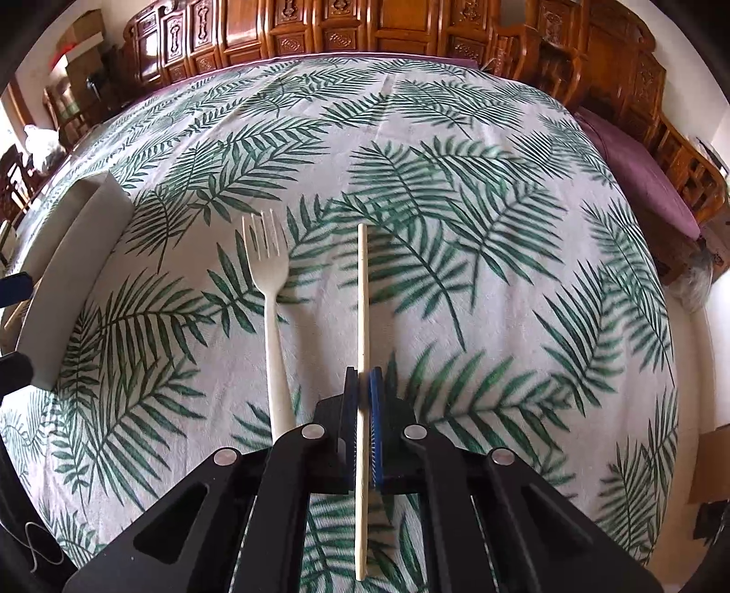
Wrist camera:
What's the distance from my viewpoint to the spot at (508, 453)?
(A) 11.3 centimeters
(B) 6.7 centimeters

(B) 6.7 centimeters

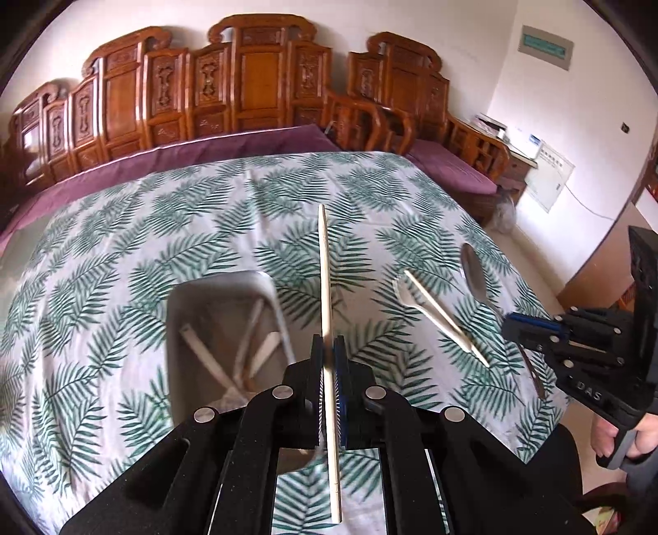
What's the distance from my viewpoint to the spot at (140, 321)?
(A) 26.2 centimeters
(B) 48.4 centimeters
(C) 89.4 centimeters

(A) 26.2 centimeters

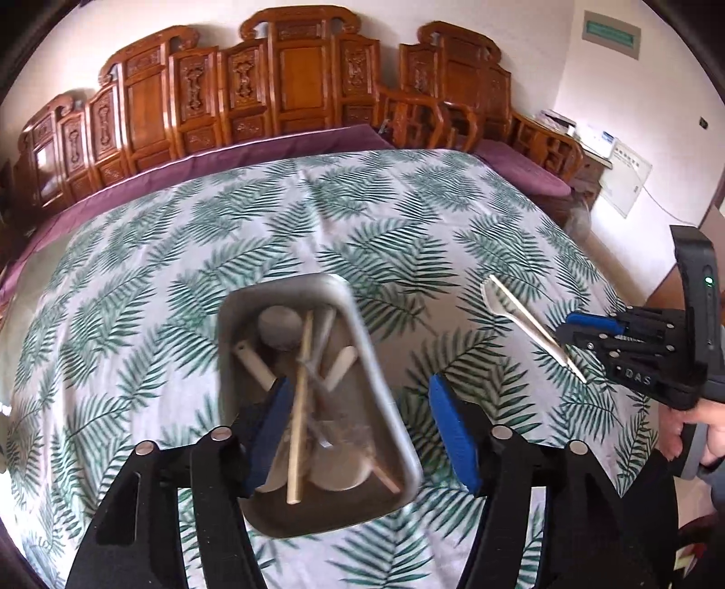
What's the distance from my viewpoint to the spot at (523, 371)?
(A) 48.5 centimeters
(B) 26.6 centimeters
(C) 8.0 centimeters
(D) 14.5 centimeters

(B) 26.6 centimeters

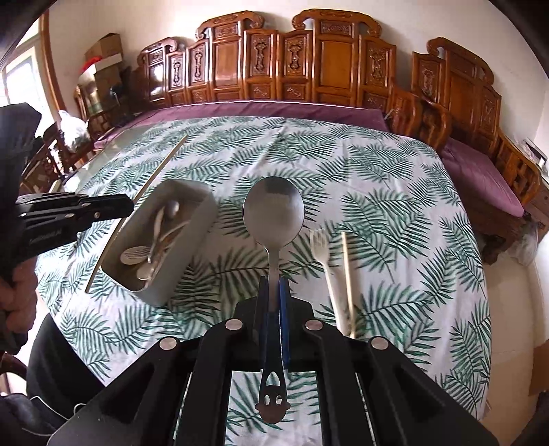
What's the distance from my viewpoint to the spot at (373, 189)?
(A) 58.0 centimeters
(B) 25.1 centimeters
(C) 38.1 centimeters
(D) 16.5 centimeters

(C) 38.1 centimeters

